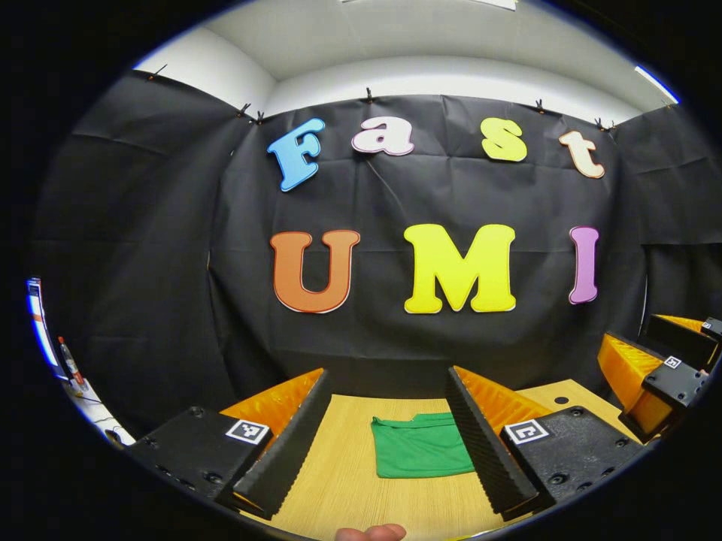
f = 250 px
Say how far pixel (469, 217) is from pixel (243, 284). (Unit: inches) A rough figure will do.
32in
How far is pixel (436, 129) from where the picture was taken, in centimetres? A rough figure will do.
75cm
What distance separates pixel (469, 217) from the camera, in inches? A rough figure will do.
27in
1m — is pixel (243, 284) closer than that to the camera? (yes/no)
yes
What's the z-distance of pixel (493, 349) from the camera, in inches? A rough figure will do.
24in
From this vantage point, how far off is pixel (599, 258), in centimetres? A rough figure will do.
51cm
